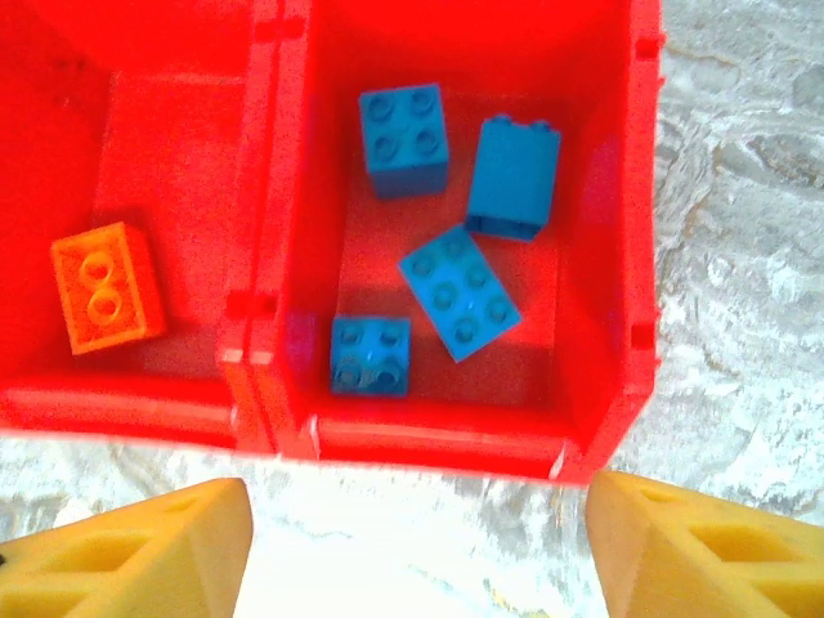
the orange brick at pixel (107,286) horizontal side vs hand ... left
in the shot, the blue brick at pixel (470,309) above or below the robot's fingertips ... above
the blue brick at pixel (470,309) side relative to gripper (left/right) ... right
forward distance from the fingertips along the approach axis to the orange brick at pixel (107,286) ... 12.7 cm
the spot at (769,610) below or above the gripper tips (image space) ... below
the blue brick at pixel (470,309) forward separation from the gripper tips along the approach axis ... 11.6 cm
